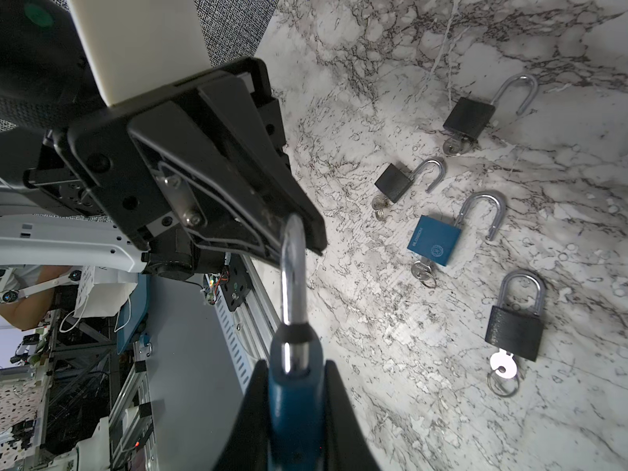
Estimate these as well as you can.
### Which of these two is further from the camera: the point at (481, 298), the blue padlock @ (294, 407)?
point at (481, 298)

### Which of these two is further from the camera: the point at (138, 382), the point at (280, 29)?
point at (138, 382)

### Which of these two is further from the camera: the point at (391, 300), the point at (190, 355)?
point at (190, 355)

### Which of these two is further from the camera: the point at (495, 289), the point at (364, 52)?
point at (364, 52)

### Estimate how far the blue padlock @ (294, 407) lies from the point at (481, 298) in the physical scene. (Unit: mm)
225

